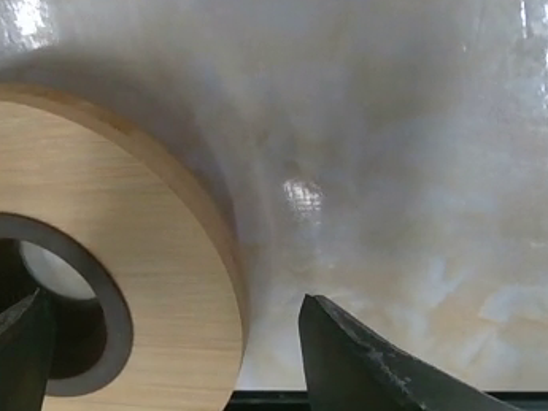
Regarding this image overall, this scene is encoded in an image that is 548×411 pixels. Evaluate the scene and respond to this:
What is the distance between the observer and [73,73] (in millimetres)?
156

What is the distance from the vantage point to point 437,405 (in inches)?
3.35

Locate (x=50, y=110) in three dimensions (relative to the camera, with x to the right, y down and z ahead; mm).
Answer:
(-50, -21, 133)

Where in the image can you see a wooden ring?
(40,264)

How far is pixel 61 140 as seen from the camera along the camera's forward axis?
13.5 centimetres

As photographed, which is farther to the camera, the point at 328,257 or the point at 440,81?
the point at 328,257

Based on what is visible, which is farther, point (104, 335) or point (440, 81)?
point (104, 335)

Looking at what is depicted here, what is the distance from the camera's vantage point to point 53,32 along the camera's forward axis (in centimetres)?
15.2

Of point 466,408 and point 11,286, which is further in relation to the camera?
point 11,286

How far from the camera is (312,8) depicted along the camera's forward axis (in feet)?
0.46

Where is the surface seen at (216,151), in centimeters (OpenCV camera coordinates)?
(-1.5, -1.4, 16.0)

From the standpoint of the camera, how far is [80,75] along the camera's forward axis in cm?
15.6

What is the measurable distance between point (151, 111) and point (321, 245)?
5.7cm

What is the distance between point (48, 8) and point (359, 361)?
0.366 feet

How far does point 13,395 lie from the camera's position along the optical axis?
0.344ft

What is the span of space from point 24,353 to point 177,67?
0.08 metres

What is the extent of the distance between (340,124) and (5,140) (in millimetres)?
79

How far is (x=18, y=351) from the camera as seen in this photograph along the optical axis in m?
0.11
